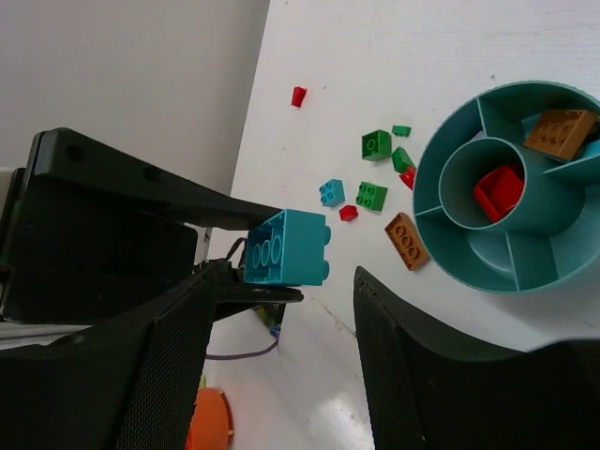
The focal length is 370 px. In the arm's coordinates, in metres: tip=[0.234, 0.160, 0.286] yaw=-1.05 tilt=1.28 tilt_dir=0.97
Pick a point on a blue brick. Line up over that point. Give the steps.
Blue brick: pixel (286, 247)
Spot straight below the gripper: (294, 271)
Offset right in the image ≈ -0.003 m
Offset up in the image ≈ 0.010 m
Image right, in the arm's axes = (cos(yaw), sin(yaw)) = (cos(-1.05), sin(-1.05)) = (0.498, -0.867)
Image up, in the arm's axes = (-sin(yaw), cos(yaw)) = (0.867, 0.498)
Move = offset right · image right + offset up · image up = -0.003 · (0.498, -0.867) + 0.010 · (0.867, 0.498) = (0.007, 0.008) m
Goal = tip + move = (0.234, 0.160) + (0.007, 0.008) = (0.241, 0.168) m
Distance to move = √(0.007² + 0.008²) = 0.011 m
Lined up to begin with (within 0.02 m)? 0.011 < 0.02, so yes
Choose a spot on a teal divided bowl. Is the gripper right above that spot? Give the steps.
Teal divided bowl: pixel (528, 252)
Spot straight below the gripper: (294, 271)
Offset right in the image ≈ 0.003 m
Offset up in the image ≈ 0.019 m
Image right, in the arm's axes = (cos(yaw), sin(yaw)) = (cos(-1.05), sin(-1.05)) = (0.498, -0.867)
Image up, in the arm's axes = (-sin(yaw), cos(yaw)) = (0.867, 0.498)
Move = offset right · image right + offset up · image up = 0.003 · (0.498, -0.867) + 0.019 · (0.867, 0.498) = (0.018, 0.007) m
Goal = tip + move = (0.234, 0.160) + (0.018, 0.007) = (0.252, 0.167) m
Distance to move = √(0.018² + 0.007²) = 0.019 m
Lined up (within 0.02 m)? 0.019 < 0.02, so yes
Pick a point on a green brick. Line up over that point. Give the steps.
Green brick: pixel (378, 141)
Spot straight below the gripper: (294, 271)
Offset right in the image ≈ -0.190 m, ignoring height (the point only appears right of the landing spot because of the viewpoint)
Offset up in the image ≈ 0.181 m
Image right, in the arm's axes = (cos(yaw), sin(yaw)) = (cos(-1.05), sin(-1.05)) = (0.498, -0.867)
Image up, in the arm's axes = (-sin(yaw), cos(yaw)) = (0.867, 0.498)
Move = offset right · image right + offset up · image up = -0.190 · (0.498, -0.867) + 0.181 · (0.867, 0.498) = (0.062, 0.255) m
Goal = tip + move = (0.234, 0.160) + (0.062, 0.255) = (0.296, 0.415) m
Distance to move = √(0.062² + 0.255²) = 0.262 m
Lined up to begin with (within 0.02 m)? 0.262 ≥ 0.02, so no
